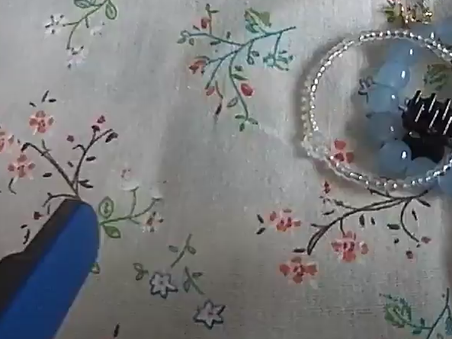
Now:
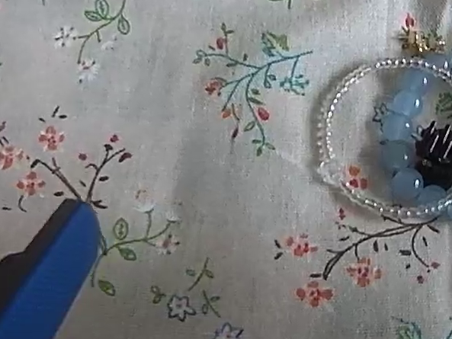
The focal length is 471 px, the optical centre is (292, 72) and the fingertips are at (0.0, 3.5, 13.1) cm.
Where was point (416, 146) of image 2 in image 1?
[402, 117]
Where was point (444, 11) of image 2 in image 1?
out of view
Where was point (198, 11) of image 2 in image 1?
out of view
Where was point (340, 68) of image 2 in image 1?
[324, 43]
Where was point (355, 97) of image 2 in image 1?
[339, 71]
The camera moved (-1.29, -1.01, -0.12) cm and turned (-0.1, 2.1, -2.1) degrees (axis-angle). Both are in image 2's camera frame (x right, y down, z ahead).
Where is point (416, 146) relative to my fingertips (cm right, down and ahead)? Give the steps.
In image 1: (402, 117)
Lens distortion: small
Without the rotation = (402, 117) rotated by (0.1, -2.1, 2.1) degrees = (382, 119)
Shift in x = 382 - 416 = -34 px
Pixels from centre = 382 - 292 = 90 px
Depth = (focal length · move right - pixels from centre · move ahead) / shift = (471 · (-1.29) - 90 · (-0.12)) / (-34) = (-607.59 - (-10.8)) / (-34) = -596.79 / (-34) = 17.6 cm
Right of the camera ≈ 4.8 cm
Down from the camera ≈ 2.9 cm
From the fingertips = (right, down, depth) - fingertips = (4.8, 2.9, 17.6) - (0.0, 3.5, 13.1) = (4.8, -0.6, 4.5) cm
Between the fingers? no
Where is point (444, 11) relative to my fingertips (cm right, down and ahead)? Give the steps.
In image 1: out of view, so can't triangulate
Estimated depth ≈ 19.6 cm
Right of the camera ≈ 6.6 cm
Down from the camera ≈ -2.7 cm
From the fingertips = (right, down, depth) - fingertips = (6.6, -2.7, 19.6) - (0.0, 3.5, 13.1) = (6.6, -6.2, 6.5) cm
Between the fingers? no
